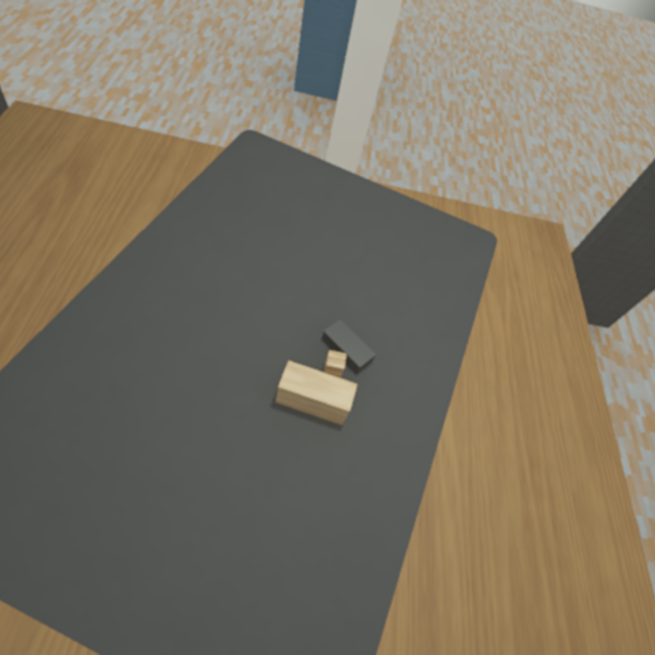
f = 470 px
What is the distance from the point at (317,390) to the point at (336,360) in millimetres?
49

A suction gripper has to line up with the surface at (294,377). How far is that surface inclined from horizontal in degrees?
0

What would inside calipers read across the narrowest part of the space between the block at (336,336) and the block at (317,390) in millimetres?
31

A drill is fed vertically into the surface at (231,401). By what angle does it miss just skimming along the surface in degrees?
90

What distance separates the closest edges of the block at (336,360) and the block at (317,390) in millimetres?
17

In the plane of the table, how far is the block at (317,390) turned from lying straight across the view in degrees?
16

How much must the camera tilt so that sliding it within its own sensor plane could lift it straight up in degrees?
55

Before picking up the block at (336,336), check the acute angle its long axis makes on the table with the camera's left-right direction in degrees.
47

